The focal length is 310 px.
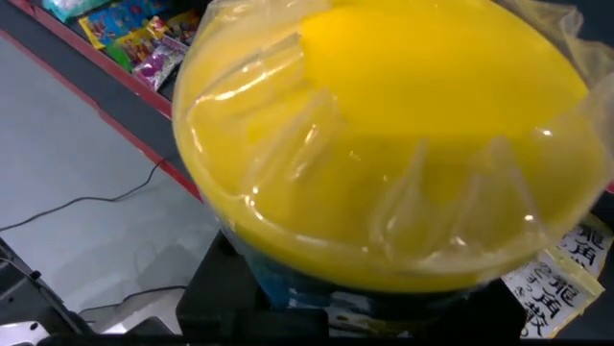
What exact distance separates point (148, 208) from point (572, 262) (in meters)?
1.23

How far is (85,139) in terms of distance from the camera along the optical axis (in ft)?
4.34

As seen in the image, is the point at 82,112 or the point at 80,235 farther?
the point at 82,112

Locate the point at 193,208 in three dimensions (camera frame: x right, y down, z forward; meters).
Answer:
(-0.416, 0.123, 1.172)

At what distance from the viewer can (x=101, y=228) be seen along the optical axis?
1.16 meters

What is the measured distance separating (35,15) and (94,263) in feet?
2.67

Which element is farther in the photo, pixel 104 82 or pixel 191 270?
pixel 104 82

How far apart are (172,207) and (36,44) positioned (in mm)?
1044

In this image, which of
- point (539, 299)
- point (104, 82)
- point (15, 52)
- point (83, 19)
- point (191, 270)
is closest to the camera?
point (539, 299)

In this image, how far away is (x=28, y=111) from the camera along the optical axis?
1.40m

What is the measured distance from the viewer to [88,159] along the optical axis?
1.28 meters

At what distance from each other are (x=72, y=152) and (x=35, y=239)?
14.21 inches

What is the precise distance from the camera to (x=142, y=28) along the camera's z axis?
0.87m

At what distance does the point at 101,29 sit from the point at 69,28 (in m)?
0.12

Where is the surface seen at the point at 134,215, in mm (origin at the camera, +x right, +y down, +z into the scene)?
(-635, 151, 1175)

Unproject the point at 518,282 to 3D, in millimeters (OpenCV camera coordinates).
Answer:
(349, 175, 518)

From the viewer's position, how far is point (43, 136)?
1.34 metres

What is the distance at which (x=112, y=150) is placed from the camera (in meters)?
1.29

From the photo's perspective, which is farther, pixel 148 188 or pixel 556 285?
pixel 148 188

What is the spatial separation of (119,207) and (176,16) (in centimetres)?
72.4

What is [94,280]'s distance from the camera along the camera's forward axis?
3.577 feet

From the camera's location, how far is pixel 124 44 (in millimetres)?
831

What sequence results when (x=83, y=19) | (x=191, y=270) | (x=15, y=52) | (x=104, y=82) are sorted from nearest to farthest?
(x=83, y=19) → (x=191, y=270) → (x=104, y=82) → (x=15, y=52)
